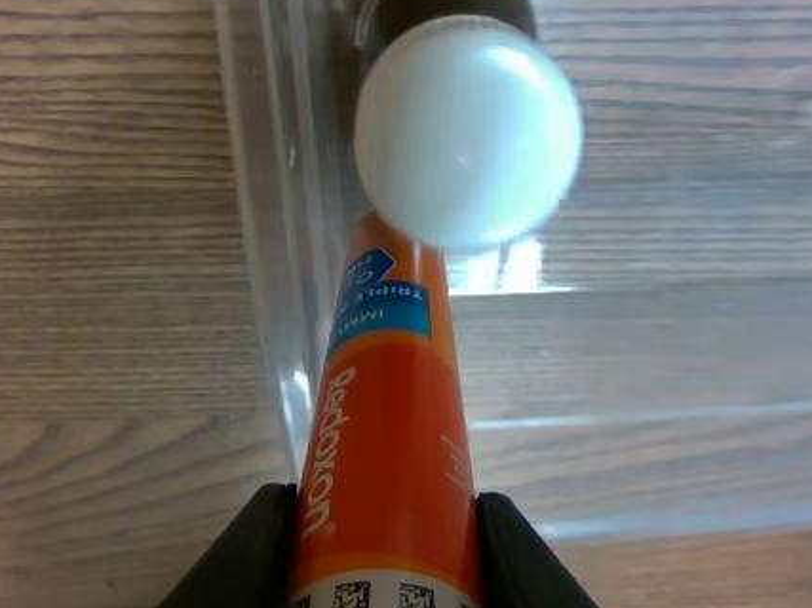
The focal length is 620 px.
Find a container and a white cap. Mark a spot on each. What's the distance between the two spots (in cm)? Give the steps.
Container: at (721, 337), depth: about 22.9 cm
White cap: at (466, 114), depth: about 7.5 cm
Difference across the image: about 12.2 cm
Depth difference = 22.9 - 7.5 = 15.4 cm
Total distance = sqrt(difference across the image^2 + depth difference^2) = sqrt(12.2^2 + 15.4^2) = 19.6 cm
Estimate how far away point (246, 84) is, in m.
0.183
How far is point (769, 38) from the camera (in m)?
0.181
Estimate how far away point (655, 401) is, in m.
0.242
